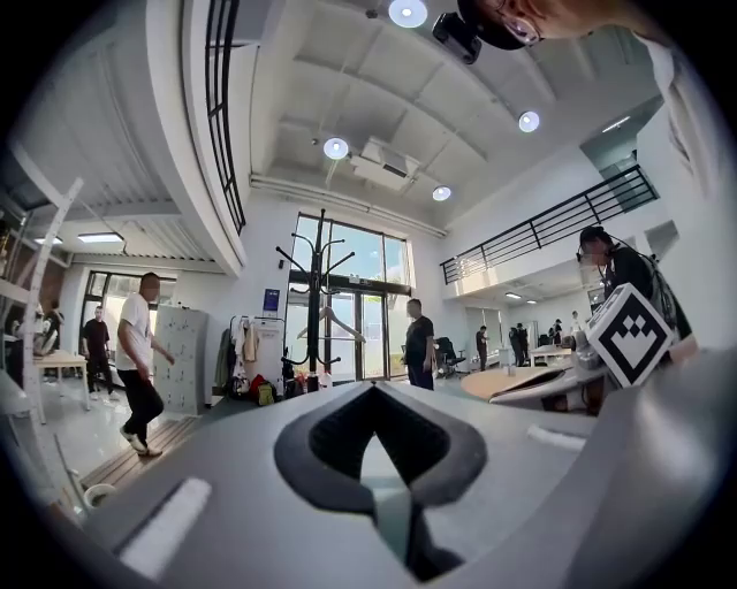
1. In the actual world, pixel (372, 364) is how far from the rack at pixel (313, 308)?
380.7 centimeters.
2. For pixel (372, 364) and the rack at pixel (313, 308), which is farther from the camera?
Pixel (372, 364).
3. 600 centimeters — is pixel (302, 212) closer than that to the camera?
Yes.
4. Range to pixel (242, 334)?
252.1 centimeters.
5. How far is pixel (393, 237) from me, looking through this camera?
538.2 centimeters.
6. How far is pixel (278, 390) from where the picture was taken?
262.2 centimeters.
